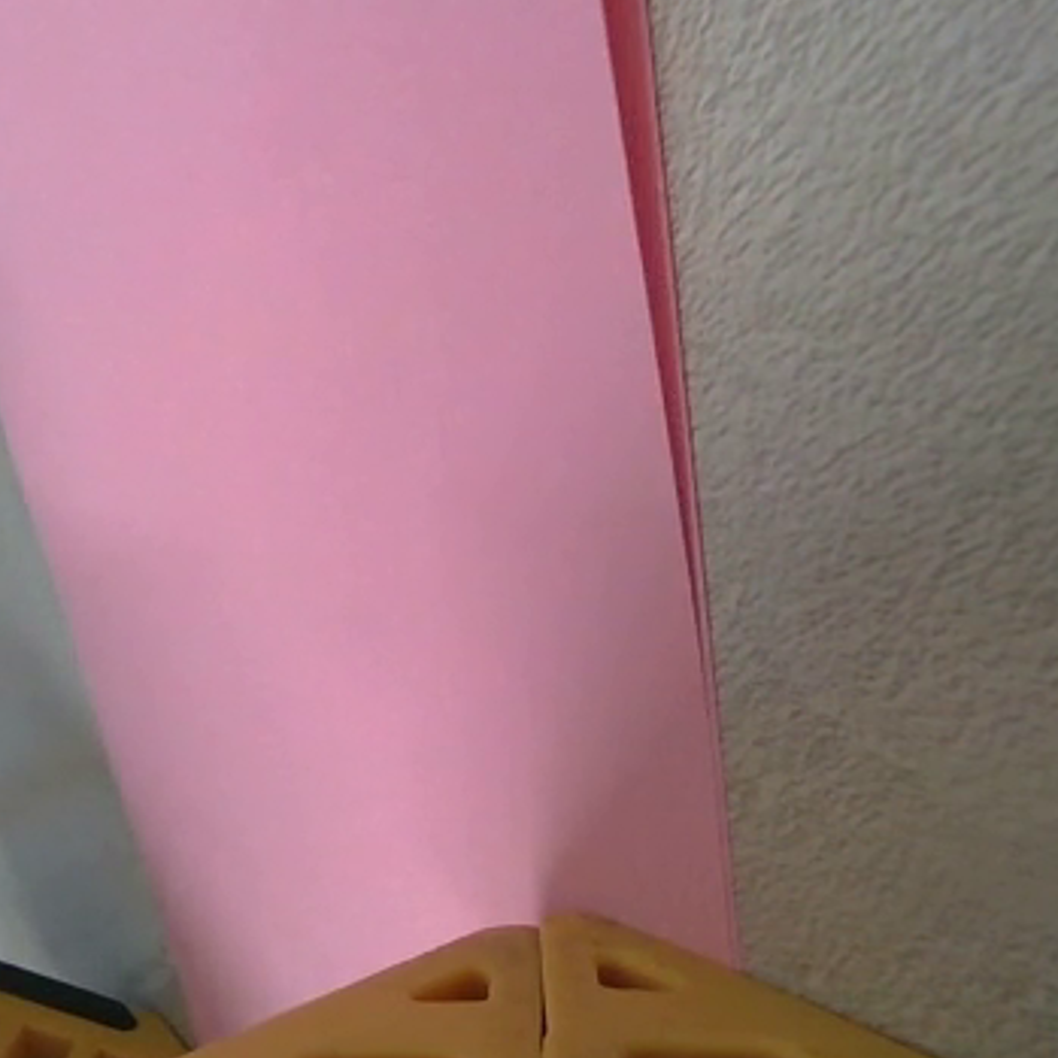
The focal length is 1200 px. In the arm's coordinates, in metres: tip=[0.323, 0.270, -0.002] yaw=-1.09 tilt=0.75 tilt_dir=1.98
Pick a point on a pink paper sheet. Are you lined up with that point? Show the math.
Pink paper sheet: at (259, 95)
Going straight down, the gripper lands at: (562, 973)
Offset right in the image ~ -0.028 m
Offset up in the image ~ 0.064 m
Image right, in the arm's axes = (cos(yaw), sin(yaw)) = (cos(-1.09), sin(-1.09)) = (0.462, -0.887)
Image up, in the arm's axes = (-sin(yaw), cos(yaw)) = (0.887, 0.462)
Move = offset right * image right + offset up * image up = -0.028 * (0.462, -0.887) + 0.064 * (0.887, 0.462) = (0.044, 0.054) m
New position = tip + move = (0.323, 0.270) + (0.044, 0.054) = (0.367, 0.324) m
Distance to move = sqrt(0.044**2 + 0.054**2) = 0.070 m
Lined up (within 0.02 m)? 0.070 >= 0.02, so no
